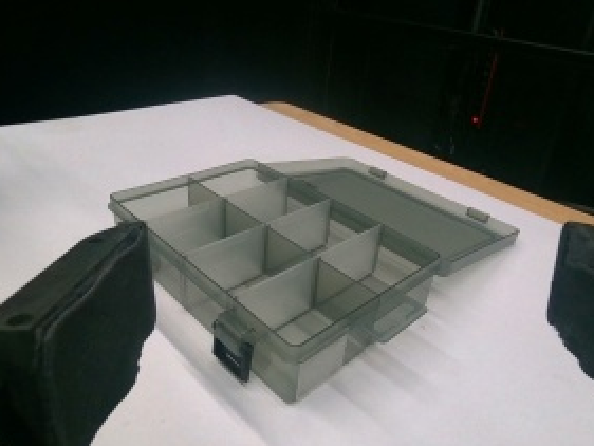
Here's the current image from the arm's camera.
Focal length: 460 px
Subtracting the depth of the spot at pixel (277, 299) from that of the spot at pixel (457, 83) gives 151.2cm.
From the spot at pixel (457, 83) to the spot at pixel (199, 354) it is 178.0cm.
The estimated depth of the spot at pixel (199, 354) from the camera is 25.7cm.
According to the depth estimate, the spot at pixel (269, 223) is 30.8cm from the camera.
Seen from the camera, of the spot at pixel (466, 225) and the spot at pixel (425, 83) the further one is the spot at pixel (425, 83).
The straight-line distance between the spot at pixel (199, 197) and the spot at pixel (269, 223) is 8.0cm.
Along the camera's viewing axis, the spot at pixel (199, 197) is 36.1cm out.
